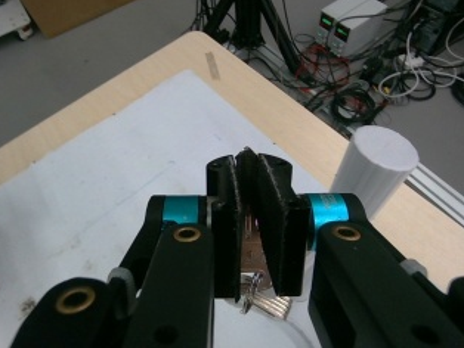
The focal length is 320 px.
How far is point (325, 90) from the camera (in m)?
1.278
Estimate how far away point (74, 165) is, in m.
0.434
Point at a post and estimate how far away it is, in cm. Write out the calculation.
Location: (381, 159)
Edges: (347, 150), (398, 185)
Apparent size = sqrt((398 - 347)^2 + (185 - 150)^2) = 62 px
True size: about 1.8 cm
Distance = focal length * true size / apparent size = 320 * 1.8 / 62 = 9.3 cm
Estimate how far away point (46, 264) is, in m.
0.368
